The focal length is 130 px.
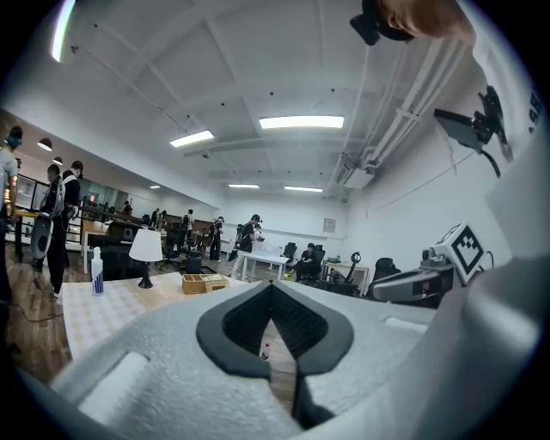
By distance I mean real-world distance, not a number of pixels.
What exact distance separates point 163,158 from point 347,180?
518.2cm

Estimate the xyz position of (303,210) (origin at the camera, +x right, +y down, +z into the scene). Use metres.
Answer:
(1.301, -0.297, 5.250)

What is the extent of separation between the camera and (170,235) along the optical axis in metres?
2.468

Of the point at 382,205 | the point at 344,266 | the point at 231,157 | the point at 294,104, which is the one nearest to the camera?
the point at 294,104

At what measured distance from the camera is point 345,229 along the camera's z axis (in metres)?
4.865

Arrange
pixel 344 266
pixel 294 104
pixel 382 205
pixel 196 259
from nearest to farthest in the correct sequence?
pixel 196 259, pixel 294 104, pixel 382 205, pixel 344 266

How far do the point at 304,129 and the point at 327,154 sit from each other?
979 millimetres

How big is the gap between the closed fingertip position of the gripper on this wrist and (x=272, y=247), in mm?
2806

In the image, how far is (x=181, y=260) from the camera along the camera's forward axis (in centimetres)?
322.3

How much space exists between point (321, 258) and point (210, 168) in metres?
5.084

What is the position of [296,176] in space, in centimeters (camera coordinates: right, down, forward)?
(86.6, -145.6, 438.4)

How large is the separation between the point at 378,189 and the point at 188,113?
4.907 meters

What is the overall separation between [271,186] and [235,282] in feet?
15.139

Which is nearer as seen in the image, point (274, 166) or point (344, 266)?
point (344, 266)

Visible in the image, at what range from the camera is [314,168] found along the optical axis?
377.9 centimetres

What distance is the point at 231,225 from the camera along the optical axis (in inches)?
224.16

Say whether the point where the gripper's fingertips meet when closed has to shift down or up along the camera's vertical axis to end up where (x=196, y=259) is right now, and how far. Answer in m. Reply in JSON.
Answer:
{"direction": "down", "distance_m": 0.308}

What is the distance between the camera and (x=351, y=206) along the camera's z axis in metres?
4.427

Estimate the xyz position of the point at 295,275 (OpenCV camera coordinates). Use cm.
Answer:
(66.3, 164.7, 352.8)

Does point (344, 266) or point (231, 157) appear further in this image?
point (231, 157)

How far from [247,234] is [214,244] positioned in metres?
2.115

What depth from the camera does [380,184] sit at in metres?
2.523

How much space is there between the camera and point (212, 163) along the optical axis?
4.296 meters

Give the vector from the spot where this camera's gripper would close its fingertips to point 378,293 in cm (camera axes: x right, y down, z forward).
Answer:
(14.7, 5.7, 3.3)

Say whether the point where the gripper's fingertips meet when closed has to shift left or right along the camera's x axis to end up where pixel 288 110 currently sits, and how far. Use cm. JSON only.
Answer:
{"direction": "right", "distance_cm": 31.2}

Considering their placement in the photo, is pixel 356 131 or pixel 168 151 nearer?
pixel 356 131

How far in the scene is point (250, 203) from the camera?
5.673 metres
